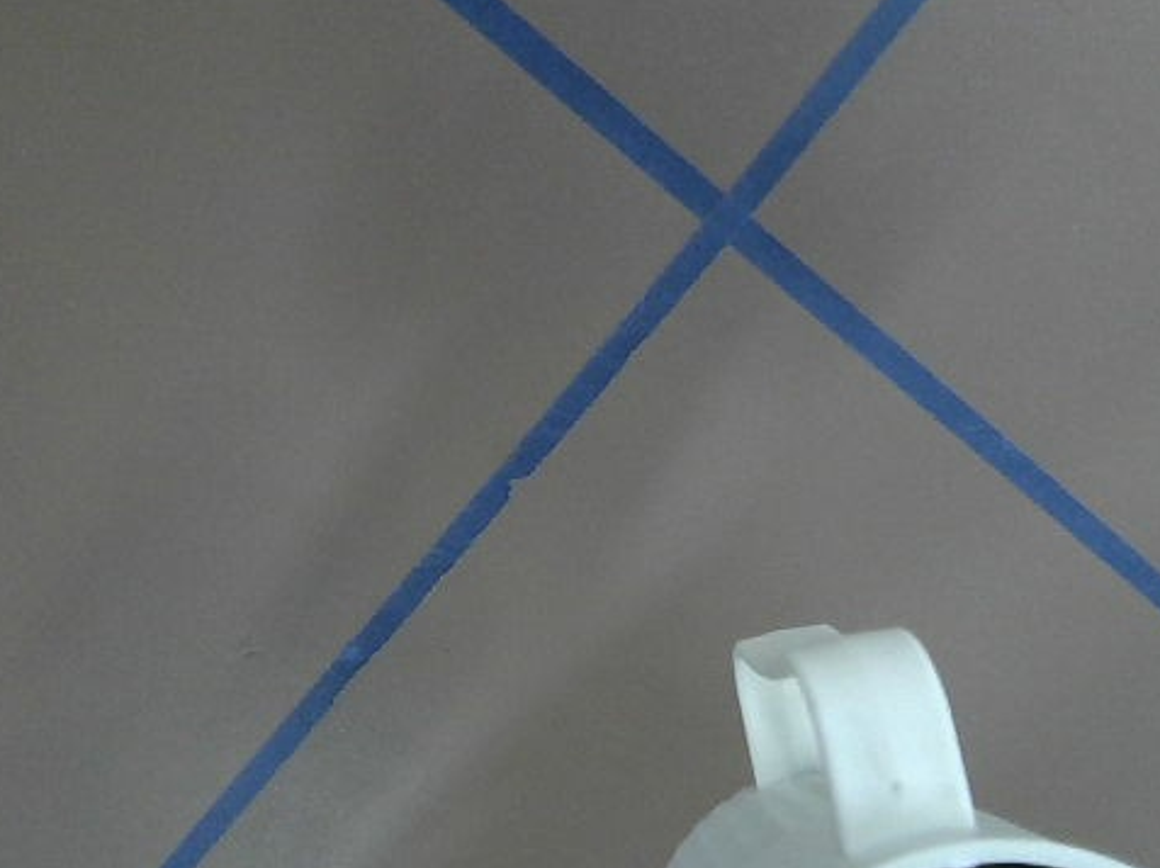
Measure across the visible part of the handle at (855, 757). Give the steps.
Real size ≈ 3.3 cm
Opposite edges: (825, 625), (875, 840)
Size in the image = √((875 − 825)² + (840 − 625)²) = 221 px
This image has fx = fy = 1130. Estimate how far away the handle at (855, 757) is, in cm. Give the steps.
Depth = focal length × real size / size in the image = 1130 × 3.3 / 221 = 16.9 cm
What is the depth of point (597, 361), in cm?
34.0
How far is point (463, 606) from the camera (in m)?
0.37
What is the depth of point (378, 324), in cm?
32.7
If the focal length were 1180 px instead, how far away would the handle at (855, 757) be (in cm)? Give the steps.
Depth = focal length × real size / size in the image = 1180 × 3.3 / 221 = 17.6 cm
